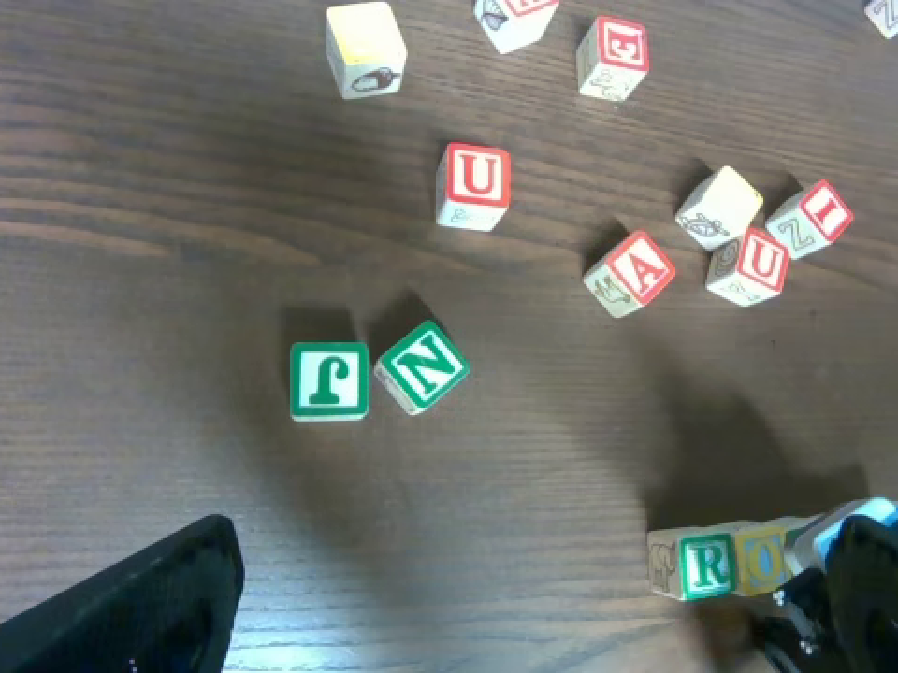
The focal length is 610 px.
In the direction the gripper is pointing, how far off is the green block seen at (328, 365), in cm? about 14.7 cm
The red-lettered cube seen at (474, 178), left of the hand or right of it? left
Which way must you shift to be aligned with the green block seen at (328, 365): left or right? left
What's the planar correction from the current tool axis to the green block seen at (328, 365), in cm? left 8.2 cm, down 4.8 cm
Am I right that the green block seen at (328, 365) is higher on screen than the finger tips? yes
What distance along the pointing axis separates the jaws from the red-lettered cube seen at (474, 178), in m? about 0.220 m
